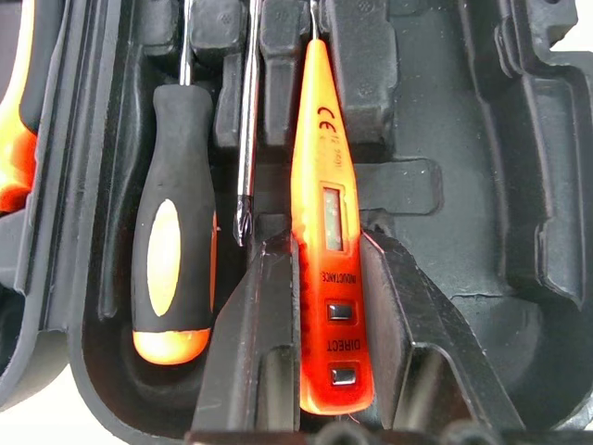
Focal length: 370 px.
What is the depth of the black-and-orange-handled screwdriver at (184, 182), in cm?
10.7
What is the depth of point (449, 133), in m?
0.124
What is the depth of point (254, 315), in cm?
6.5
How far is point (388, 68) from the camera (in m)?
0.113
